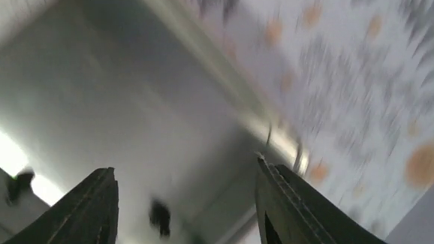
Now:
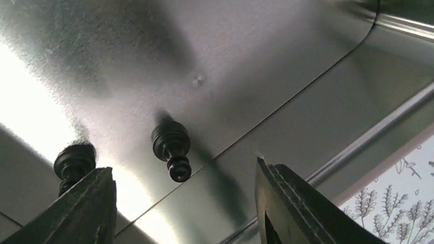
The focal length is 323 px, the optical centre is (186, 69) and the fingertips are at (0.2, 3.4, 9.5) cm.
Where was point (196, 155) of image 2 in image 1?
[174, 223]
